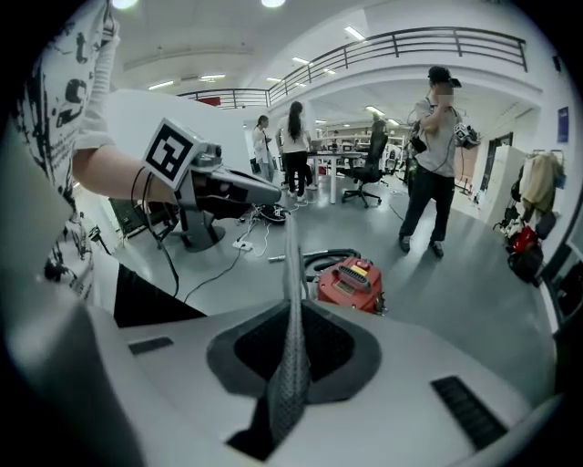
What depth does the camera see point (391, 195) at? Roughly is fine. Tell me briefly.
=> Point (391, 195) lies at roughly 2.4 metres from the camera.
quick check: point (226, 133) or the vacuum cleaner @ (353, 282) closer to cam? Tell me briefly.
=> Of point (226, 133) and the vacuum cleaner @ (353, 282), the shallower in depth is the vacuum cleaner @ (353, 282).
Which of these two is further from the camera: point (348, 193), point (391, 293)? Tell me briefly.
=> Checking point (348, 193) against point (391, 293), the farther from the camera turns out to be point (348, 193).
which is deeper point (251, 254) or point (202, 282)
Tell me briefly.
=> Between point (202, 282) and point (251, 254), the one that lies farther from the camera is point (251, 254).
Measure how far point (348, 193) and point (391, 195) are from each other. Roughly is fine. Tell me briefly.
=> The direct distance between point (348, 193) and point (391, 195) works out to 1.0 metres.
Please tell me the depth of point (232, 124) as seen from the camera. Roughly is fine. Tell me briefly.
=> The range from the camera to point (232, 124) is 3.3 metres.
